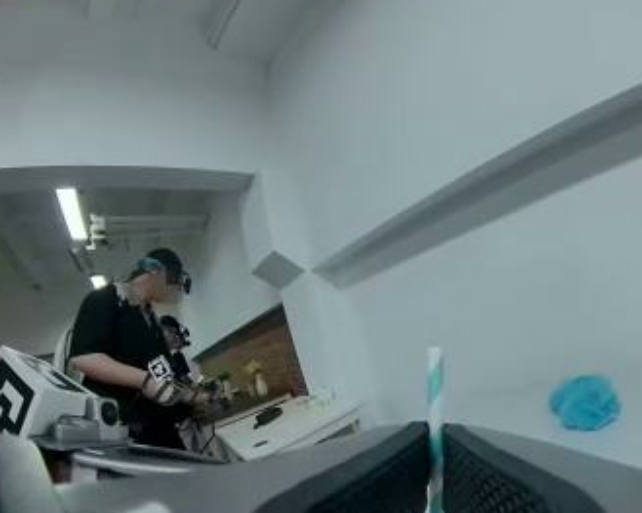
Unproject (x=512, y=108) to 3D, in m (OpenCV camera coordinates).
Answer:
(0.532, -0.472, 0.717)

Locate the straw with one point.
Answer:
[434, 434]

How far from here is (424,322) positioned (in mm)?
1229

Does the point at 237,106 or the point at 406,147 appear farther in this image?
the point at 237,106

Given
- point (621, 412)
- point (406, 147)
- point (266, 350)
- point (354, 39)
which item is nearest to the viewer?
point (621, 412)

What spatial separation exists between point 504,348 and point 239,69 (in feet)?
7.76

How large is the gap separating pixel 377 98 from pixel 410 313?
971 millimetres

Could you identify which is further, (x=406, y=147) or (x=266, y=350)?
(x=266, y=350)

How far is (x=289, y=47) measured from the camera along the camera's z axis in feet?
6.27

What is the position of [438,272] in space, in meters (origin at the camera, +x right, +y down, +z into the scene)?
(0.473, 0.061, 1.149)

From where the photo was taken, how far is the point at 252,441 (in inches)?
47.23

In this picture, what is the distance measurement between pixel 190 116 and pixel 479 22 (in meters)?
1.59

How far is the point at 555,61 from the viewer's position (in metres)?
0.59

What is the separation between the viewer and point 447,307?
1.11 meters

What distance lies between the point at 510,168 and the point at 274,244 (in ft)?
4.04

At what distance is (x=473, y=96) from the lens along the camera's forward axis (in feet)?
2.73

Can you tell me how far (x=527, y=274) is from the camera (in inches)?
32.04

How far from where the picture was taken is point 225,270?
131.70 inches
